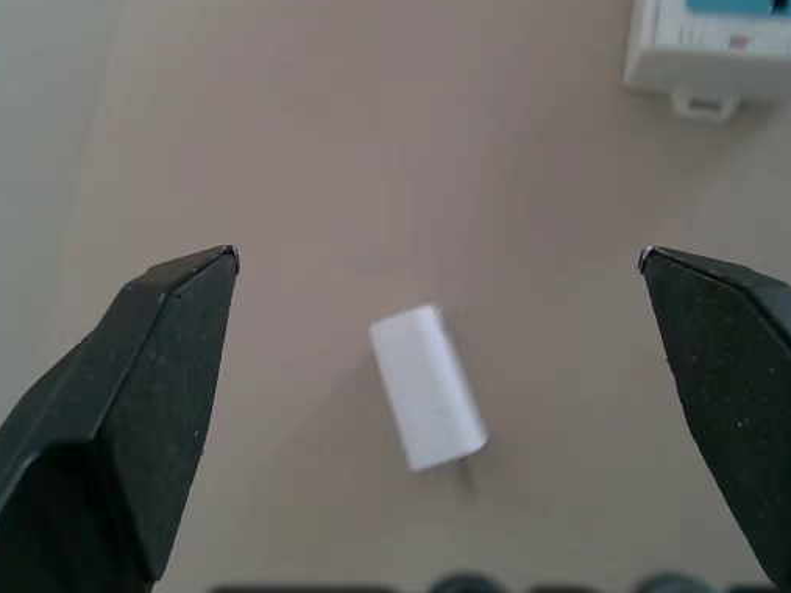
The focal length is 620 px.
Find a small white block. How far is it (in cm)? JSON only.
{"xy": [437, 420], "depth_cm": 19.4}
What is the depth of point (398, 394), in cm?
20.1
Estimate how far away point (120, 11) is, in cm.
28.0
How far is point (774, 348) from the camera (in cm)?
6.8
